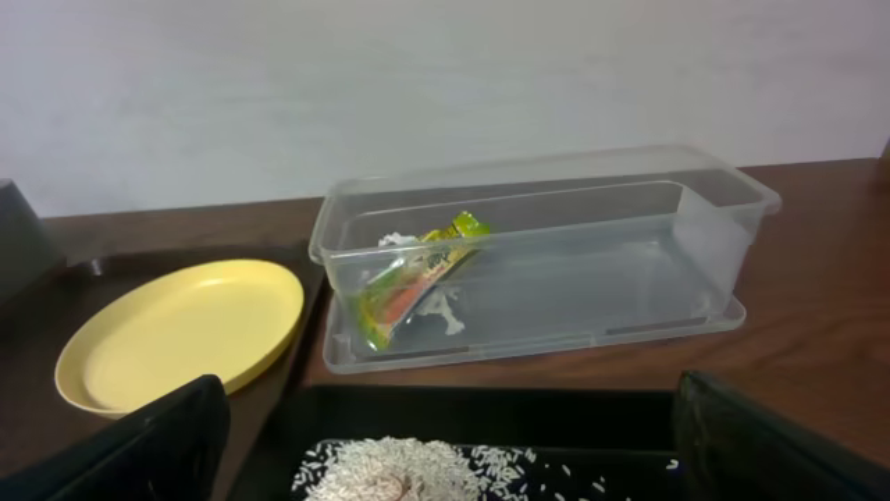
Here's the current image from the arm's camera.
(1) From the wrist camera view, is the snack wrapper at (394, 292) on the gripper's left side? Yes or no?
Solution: yes
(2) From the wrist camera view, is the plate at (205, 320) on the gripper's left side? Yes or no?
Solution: yes
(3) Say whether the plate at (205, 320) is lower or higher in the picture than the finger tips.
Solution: In the picture, the plate at (205, 320) appears higher than the finger tips.
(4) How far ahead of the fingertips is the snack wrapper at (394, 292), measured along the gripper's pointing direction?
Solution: Around 21.9 centimetres to go.
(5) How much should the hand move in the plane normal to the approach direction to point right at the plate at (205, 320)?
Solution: The sideways and vertical offset from the gripper's axis to the plate at (205, 320) is 21.1 centimetres left and 15.3 centimetres down.
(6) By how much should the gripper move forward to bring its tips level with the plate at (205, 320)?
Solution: About 26.3 centimetres along the axis.
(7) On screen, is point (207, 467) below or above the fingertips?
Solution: Point (207, 467) appears below the fingertips in the picture.
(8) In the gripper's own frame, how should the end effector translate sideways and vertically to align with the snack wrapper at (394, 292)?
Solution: It's 3.6 centimetres left and 9.8 centimetres down in the gripper's frame.
